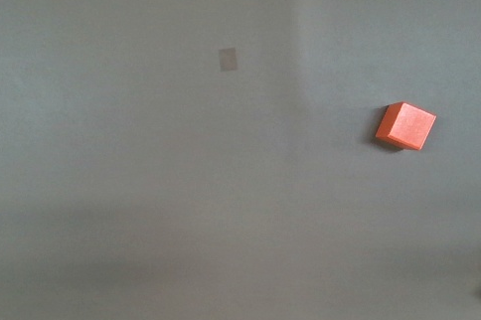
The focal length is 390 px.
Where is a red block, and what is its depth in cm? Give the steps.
Location: (406, 124)
Opposite edges: (384, 116), (428, 135)
Span in pixels = √((428 − 384)² + (135 − 116)²) = 48 px
True span ≈ 6.1 cm
Distance = focal length × true span ÷ span in pixels = 390 × 6.1 ÷ 48 = 49.6 cm
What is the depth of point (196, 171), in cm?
55.5
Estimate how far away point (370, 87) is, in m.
0.532
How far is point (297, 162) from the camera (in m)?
0.551
